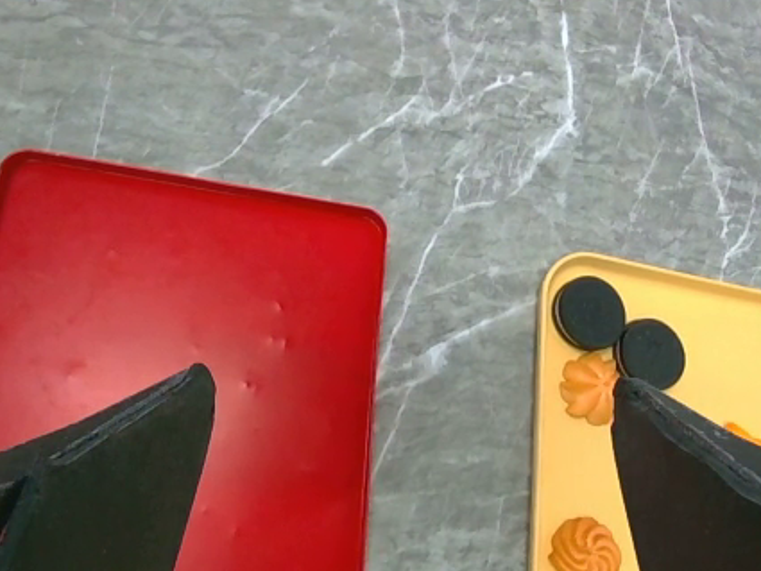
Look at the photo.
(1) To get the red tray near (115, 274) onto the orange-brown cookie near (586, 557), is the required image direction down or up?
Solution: down
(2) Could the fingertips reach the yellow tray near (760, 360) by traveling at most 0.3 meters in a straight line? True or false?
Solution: false
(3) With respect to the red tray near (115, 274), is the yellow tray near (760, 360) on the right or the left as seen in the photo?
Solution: right
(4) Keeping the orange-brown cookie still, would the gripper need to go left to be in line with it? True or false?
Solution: false
